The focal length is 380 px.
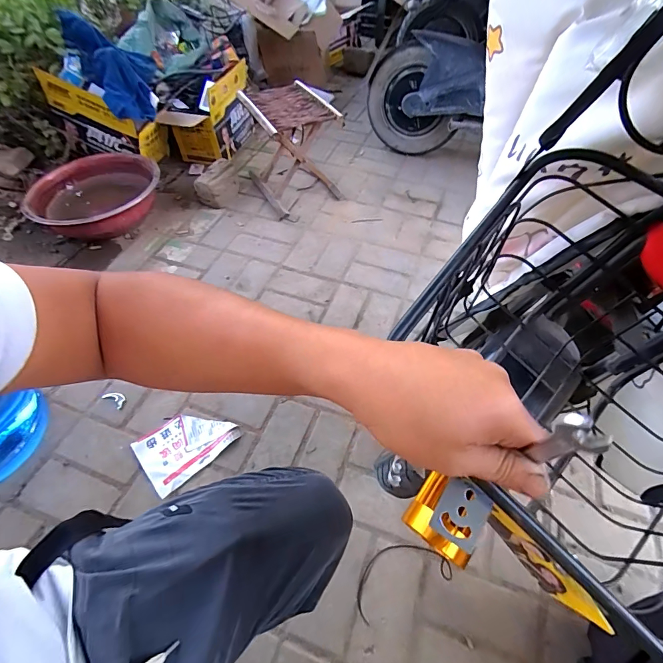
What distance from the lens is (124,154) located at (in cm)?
129.4

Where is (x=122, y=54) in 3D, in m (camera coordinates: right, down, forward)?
(-0.621, -0.829, 1.130)

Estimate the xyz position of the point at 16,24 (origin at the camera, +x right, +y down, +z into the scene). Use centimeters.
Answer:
(-88.6, -86.6, 107.2)

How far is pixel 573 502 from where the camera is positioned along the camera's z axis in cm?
76.6

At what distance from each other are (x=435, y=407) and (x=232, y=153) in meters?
1.565

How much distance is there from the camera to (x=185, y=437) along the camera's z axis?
857 mm

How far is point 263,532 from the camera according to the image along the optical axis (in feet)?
1.489

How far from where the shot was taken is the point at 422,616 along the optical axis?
666mm

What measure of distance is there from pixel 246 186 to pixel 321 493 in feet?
3.819

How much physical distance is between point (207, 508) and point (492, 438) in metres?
0.379

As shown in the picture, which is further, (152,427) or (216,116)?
(216,116)

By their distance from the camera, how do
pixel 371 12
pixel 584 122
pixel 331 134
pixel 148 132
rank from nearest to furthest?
pixel 584 122, pixel 148 132, pixel 331 134, pixel 371 12

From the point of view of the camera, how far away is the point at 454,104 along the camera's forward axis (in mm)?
1303

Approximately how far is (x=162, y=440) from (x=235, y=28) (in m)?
1.609

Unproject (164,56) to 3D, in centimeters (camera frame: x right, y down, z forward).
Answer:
(-58.8, -97.4, 133.3)

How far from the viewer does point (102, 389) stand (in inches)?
35.79

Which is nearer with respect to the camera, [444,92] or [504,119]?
[504,119]

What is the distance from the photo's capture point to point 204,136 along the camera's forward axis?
4.478ft

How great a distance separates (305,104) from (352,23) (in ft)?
4.627

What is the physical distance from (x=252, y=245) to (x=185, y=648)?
1024 mm

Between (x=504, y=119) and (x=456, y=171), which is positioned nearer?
(x=504, y=119)

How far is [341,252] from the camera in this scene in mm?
1210

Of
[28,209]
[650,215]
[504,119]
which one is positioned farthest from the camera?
[28,209]
